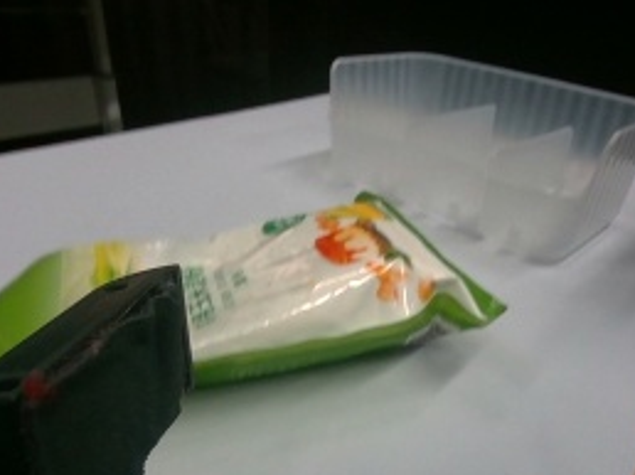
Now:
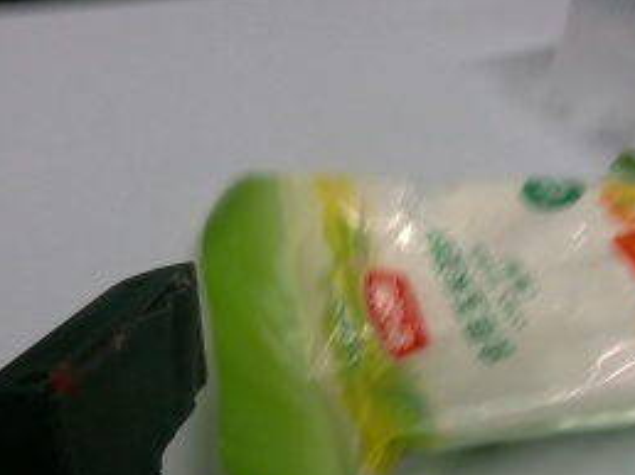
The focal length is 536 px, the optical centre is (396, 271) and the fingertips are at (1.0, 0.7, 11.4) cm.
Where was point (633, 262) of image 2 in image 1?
[320, 251]
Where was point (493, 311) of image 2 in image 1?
[215, 302]
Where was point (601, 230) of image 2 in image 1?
[307, 238]
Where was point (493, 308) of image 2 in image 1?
[215, 301]
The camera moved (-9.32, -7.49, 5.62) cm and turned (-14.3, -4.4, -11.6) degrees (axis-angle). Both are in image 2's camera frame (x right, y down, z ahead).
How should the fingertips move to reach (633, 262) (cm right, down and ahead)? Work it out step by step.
Match in image 1: (320, 251)
Lens distortion: small
Without the rotation = (320, 251) rotated by (14.3, 4.4, 11.6) degrees = (379, 103)
Disparity in x = 379 - 633 = -254 px
Pixels from centre = 379 - 396 = -17 px
Depth = (focal length × move right - pixels from centre × move ahead) / disparity = (536 × (-9.32) - (-17) × 5.62) / (-254) = (-4995.52 - (-95.54)) / (-254) = -4899.98 / (-254) = 19.3 cm
Right of the camera = (x - centre x) × depth / focal length = (633 - 396) × 19.3 / 536 = 8.5 cm
Down from the camera = (y - centre y) × depth / focal length = (262 - 271) × 19.3 / 536 = -0.3 cm
From the fingertips = (right, down, depth) - fingertips = (8.5, -0.3, 19.3) - (1.0, 0.7, 11.4) = (7.5, -1.0, 7.9) cm
Between the fingers? no
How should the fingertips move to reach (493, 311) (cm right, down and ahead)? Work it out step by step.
Match in image 1: (215, 302)
Lens distortion: small
Without the rotation = (215, 302) rotated by (14.3, 4.4, 11.6) degrees = (267, 135)
Disparity in x = 267 - 493 = -226 px
Pixels from centre = 267 - 396 = -129 px
Depth = (focal length × move right - pixels from centre × move ahead) / disparity = (536 × (-9.32) - (-129) × 5.62) / (-226) = (-4995.52 - (-724.98)) / (-226) = -4270.54 / (-226) = 18.9 cm
Right of the camera = (x - centre x) × depth / focal length = (493 - 396) × 18.9 / 536 = 3.4 cm
Down from the camera = (y - centre y) × depth / focal length = (311 - 271) × 18.9 / 536 = 1.4 cm
From the fingertips = (right, down, depth) - fingertips = (3.4, 1.4, 18.9) - (1.0, 0.7, 11.4) = (2.4, 0.7, 7.5) cm
Between the fingers? no
